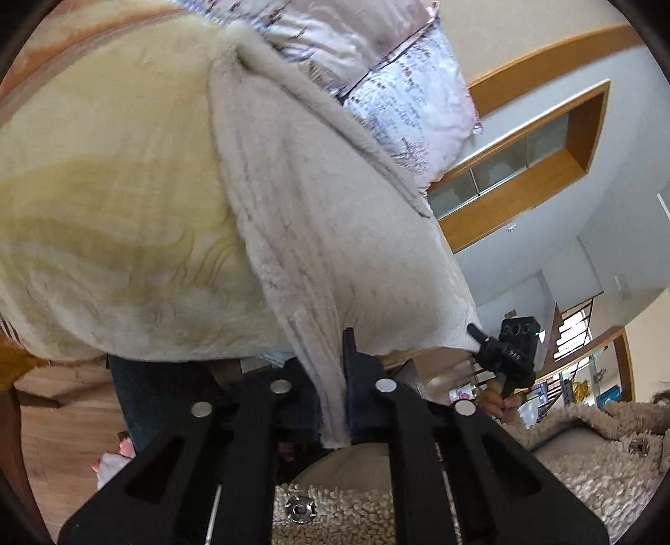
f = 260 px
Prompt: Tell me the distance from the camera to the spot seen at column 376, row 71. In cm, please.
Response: approx. 41.8 cm

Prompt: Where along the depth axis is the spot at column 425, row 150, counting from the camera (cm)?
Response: approx. 55.8 cm

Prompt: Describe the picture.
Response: A wide-angle view from a black gripper shows a pale, fluffy fabric held over a bed with a yellowish cover and patterned pillows, while a person in a fleecy jacket holds a black device in a room with wood-trimmed openings.

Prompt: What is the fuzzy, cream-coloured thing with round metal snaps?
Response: It looks like a fleecy jacket worn by a person.

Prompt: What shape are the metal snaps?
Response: Round

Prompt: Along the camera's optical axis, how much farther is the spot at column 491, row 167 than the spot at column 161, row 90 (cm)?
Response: approx. 137.8 cm

